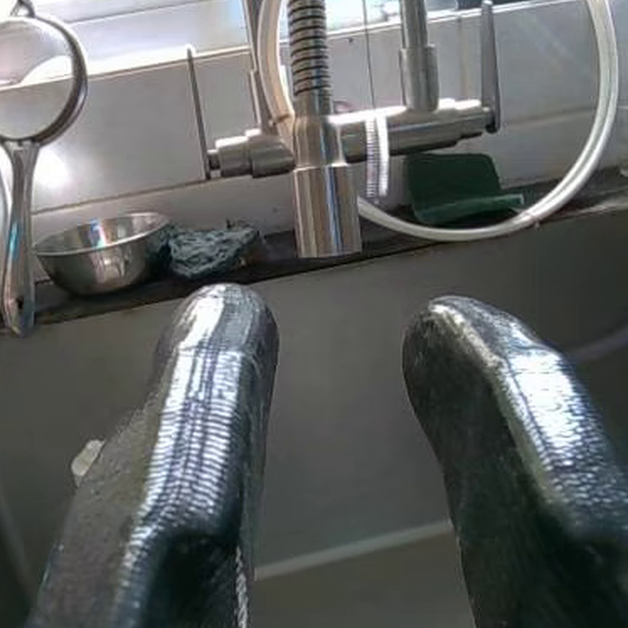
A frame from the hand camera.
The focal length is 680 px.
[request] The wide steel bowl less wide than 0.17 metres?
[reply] Yes
